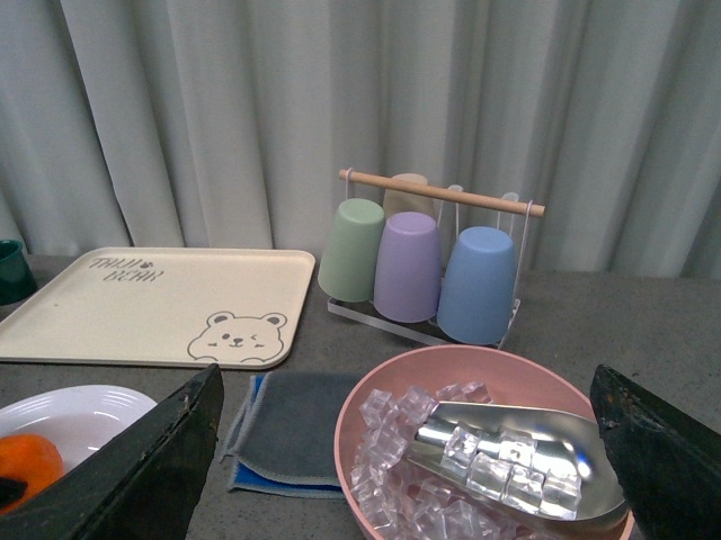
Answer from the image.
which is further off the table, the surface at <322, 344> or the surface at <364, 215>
The surface at <364, 215>

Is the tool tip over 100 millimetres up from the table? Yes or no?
Yes

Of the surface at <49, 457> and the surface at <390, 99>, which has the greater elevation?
The surface at <390, 99>

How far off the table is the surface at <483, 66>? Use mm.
294 millimetres

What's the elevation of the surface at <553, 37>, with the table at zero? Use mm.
330 millimetres

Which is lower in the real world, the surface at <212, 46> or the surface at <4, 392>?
The surface at <4, 392>

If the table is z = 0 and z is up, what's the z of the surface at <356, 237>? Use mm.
140 millimetres

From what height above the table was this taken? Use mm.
354 millimetres

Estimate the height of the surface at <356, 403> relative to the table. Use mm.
91 millimetres

